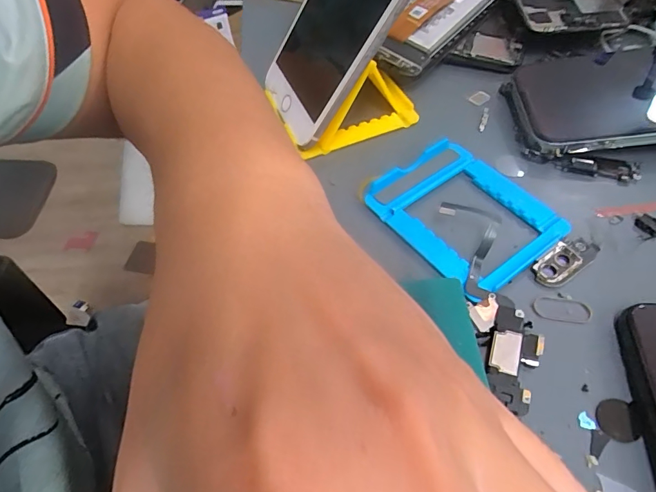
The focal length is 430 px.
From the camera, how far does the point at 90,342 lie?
43.7cm

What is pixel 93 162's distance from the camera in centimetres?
117.9

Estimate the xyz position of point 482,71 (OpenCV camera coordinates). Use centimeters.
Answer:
(10.6, -11.9, 29.5)

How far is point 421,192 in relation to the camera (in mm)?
234

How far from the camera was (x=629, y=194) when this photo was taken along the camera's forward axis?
230 mm

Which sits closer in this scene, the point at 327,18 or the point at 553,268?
the point at 553,268

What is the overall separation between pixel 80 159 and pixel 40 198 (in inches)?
35.25

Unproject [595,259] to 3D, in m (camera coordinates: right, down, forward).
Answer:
(0.128, 0.007, 0.208)

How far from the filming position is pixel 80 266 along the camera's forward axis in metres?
1.099

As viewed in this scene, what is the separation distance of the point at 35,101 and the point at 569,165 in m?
0.289

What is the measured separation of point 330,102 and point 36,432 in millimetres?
245

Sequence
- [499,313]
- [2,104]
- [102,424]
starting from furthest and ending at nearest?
[102,424] → [2,104] → [499,313]

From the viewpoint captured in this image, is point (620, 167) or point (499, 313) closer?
point (499, 313)

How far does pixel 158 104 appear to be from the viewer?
189mm

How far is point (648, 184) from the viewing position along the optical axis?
0.232m

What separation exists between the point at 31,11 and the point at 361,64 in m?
0.169

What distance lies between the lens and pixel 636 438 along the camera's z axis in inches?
6.45

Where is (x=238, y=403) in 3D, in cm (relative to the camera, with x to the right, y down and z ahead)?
(-1.7, 2.9, 8.1)

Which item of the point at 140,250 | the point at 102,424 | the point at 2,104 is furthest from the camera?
the point at 140,250

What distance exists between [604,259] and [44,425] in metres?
0.313

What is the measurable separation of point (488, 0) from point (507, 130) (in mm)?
115

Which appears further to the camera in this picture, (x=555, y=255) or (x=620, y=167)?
(x=620, y=167)

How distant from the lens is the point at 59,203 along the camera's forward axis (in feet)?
3.916
